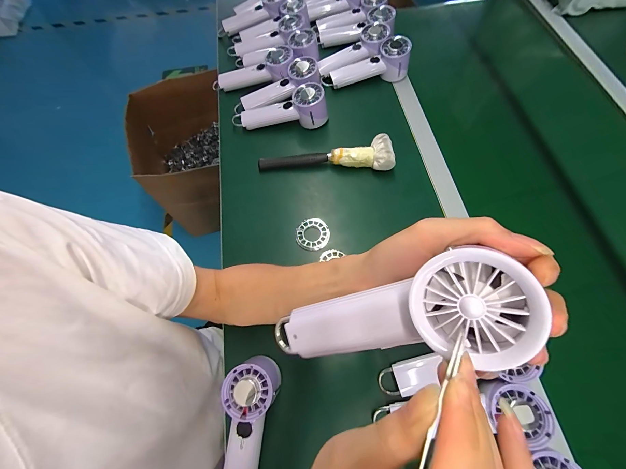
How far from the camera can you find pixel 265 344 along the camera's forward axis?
0.408 m

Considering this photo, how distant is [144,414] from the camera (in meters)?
0.237

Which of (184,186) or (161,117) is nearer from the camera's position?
(184,186)

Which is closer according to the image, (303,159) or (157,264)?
(157,264)

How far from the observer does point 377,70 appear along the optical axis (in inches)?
24.00

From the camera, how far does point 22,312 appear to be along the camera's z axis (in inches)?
6.96

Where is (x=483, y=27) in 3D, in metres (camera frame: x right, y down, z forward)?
(0.614, -0.747, 0.976)

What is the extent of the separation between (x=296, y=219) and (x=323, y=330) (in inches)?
12.65

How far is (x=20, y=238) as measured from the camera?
0.598ft

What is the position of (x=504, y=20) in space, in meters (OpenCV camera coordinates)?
(0.637, -0.713, 0.900)

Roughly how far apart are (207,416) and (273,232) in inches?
11.46

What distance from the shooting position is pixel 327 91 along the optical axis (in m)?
0.622

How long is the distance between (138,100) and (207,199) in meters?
0.482

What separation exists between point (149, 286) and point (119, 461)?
13.3 cm

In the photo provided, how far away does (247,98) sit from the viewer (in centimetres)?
58.3

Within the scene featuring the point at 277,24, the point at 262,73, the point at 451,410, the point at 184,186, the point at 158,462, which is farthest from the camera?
the point at 184,186

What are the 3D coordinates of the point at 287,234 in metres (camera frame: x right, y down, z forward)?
(-0.047, 0.000, 0.498)

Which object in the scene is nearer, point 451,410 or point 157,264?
point 451,410

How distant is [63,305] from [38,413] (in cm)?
6.8

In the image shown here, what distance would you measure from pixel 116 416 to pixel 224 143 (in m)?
0.476

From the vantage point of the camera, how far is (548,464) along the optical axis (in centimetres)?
29.5

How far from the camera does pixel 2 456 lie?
0.146 metres

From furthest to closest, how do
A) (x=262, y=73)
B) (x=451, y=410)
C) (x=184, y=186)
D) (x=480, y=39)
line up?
(x=480, y=39) → (x=184, y=186) → (x=262, y=73) → (x=451, y=410)
